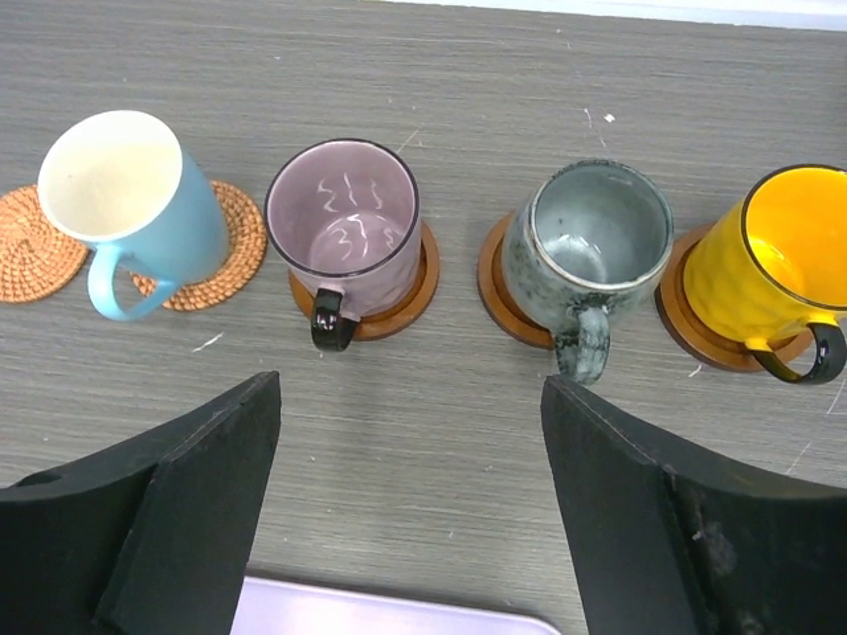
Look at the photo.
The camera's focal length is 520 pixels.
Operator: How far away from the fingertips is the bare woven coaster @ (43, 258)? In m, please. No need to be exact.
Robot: Roughly 0.38 metres.
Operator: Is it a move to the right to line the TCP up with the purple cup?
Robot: No.
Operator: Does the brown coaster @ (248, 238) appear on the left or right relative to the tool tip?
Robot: Left.
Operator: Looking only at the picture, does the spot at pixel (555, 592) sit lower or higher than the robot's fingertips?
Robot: Lower.
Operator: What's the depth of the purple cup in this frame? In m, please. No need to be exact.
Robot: Roughly 0.36 metres.
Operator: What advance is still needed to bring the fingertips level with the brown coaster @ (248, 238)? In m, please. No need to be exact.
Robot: Roughly 0.22 metres.
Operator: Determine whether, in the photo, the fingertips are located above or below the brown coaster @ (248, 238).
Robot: Below.
